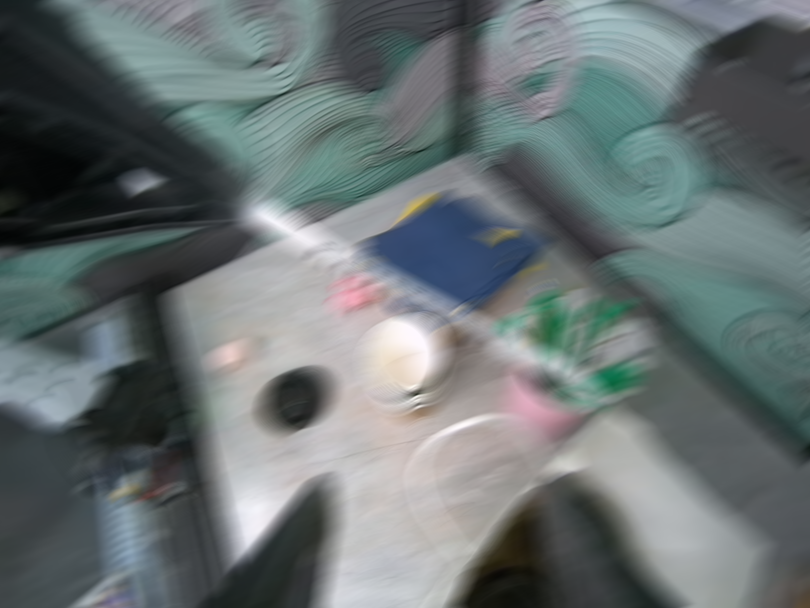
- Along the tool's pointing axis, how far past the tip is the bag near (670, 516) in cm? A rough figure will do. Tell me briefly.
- 11 cm or so.
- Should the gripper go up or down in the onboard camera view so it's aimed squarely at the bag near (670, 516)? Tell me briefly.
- Shift down, then it points at the bag near (670, 516).
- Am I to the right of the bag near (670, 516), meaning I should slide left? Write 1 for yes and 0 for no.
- 0
